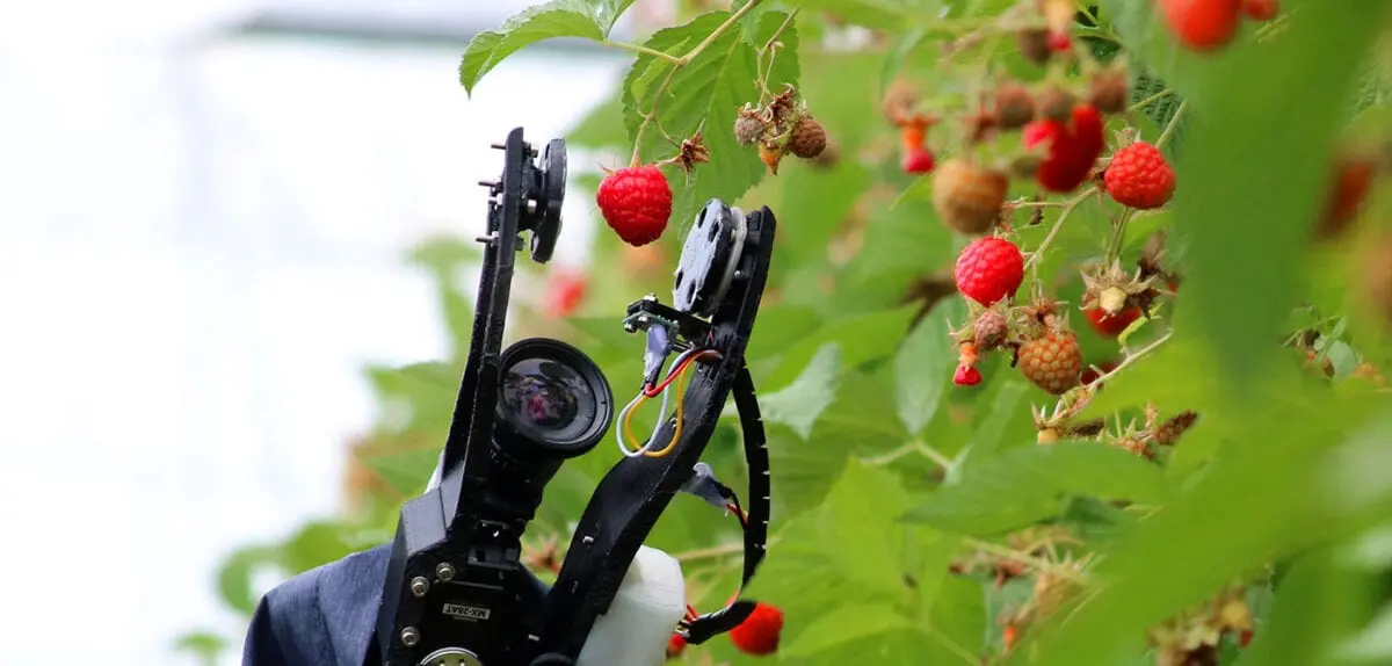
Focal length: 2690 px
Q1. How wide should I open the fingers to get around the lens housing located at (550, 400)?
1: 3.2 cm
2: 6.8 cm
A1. 1

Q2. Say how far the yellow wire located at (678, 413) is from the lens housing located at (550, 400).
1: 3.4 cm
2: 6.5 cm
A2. 1

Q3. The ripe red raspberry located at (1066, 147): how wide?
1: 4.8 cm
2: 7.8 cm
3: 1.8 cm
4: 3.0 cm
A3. 3

